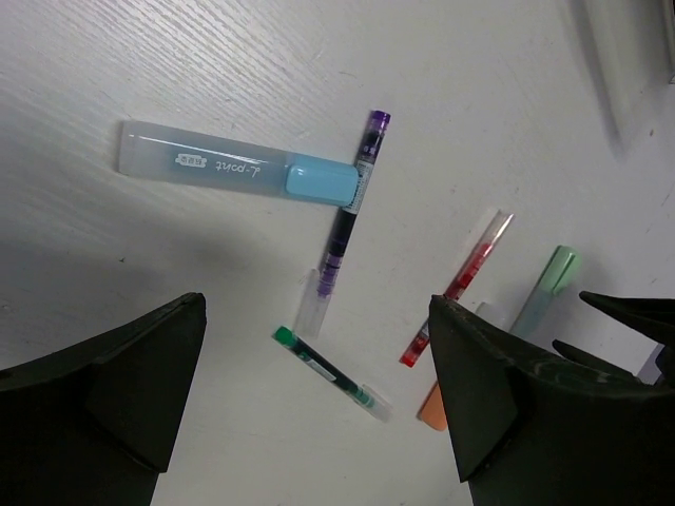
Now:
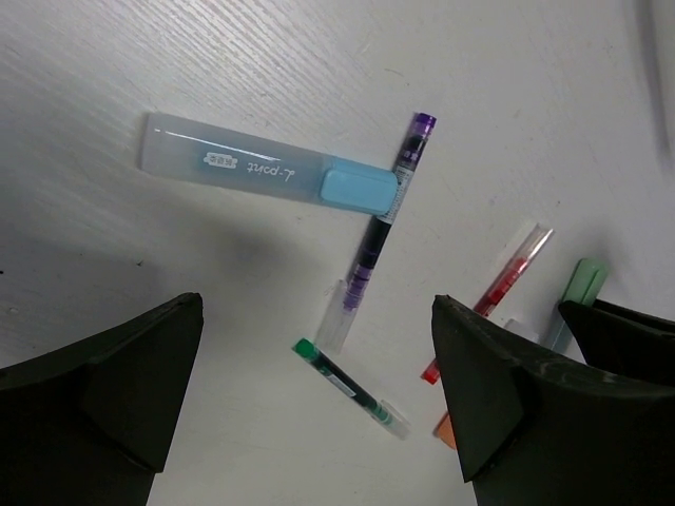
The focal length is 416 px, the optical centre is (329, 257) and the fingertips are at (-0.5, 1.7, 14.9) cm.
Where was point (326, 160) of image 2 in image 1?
[290, 156]
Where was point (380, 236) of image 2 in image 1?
[347, 226]
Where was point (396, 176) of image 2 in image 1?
[357, 169]
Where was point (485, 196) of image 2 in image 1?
[446, 186]
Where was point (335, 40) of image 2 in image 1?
[291, 48]
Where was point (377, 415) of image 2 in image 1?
[358, 399]
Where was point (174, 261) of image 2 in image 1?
[154, 258]
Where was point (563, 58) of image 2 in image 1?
[507, 55]
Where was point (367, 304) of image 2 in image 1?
[340, 290]
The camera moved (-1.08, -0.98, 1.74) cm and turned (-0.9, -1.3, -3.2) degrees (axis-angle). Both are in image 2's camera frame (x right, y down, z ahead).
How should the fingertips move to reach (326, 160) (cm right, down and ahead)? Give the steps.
Same point in image 1: (290, 156)
Lens distortion: small
Without the rotation = (290, 156) rotated by (0.9, 1.3, 3.2) degrees = (305, 147)
Parallax in x = 305 - 326 = -21 px
Pixels from centre = 305 - 329 = -24 px
Depth = (focal length * move right - pixels from centre * move ahead) / parallax = (416 * (-1.08) - (-24) * 1.74) / (-21) = (-449.28 - (-41.76)) / (-21) = -407.52 / (-21) = 19.4 cm
Right of the camera = (x - centre x) * depth / focal length = (326 - 329) * 19.4 / 416 = -0.1 cm
Down from the camera = (y - centre y) * depth / focal length = (160 - 257) * 19.4 / 416 = -4.5 cm
Offset = (right, down, depth) - fingertips = (-0.1, -4.5, 19.4) - (-0.5, 1.7, 14.9) = (0.4, -6.2, 4.5) cm
Between the fingers? no
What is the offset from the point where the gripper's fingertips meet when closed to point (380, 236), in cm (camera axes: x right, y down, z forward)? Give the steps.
Same point in image 1: (347, 226)
Lens distortion: small
Without the rotation = (347, 226) rotated by (0.9, 1.3, 3.2) degrees = (358, 221)
Parallax in x = 358 - 380 = -22 px
Pixels from centre = 358 - 329 = 29 px
Depth = (focal length * move right - pixels from centre * move ahead) / parallax = (416 * (-1.08) - 29 * 1.74) / (-22) = (-449.28 - 50.46) / (-22) = -499.74 / (-22) = 22.7 cm
Right of the camera = (x - centre x) * depth / focal length = (380 - 329) * 22.7 / 416 = 2.8 cm
Down from the camera = (y - centre y) * depth / focal length = (236 - 257) * 22.7 / 416 = -1.1 cm
Offset = (right, down, depth) - fingertips = (2.8, -1.1, 22.7) - (-0.5, 1.7, 14.9) = (3.3, -2.8, 7.8) cm
Between the fingers? no
